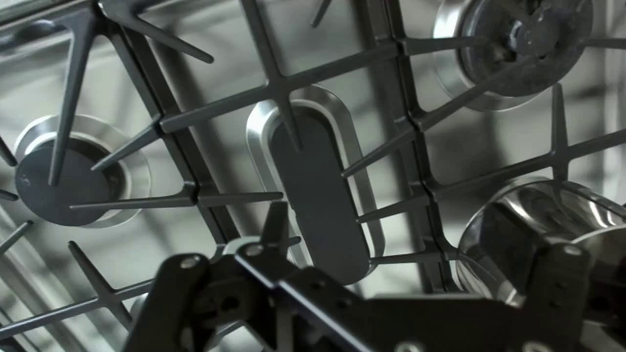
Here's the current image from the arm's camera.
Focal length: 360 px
(1) Estimate the camera's range to point (153, 145).
[A] 135 mm
[B] 229 mm
[C] 389 mm
Solution: C
(2) is the camera less than 700 mm away from point (190, 222)
[A] Yes
[B] No
Solution: A
(3) Please report the distance between the lens and point (541, 259).
[A] 54 mm
[B] 117 mm
[C] 250 mm
Solution: B
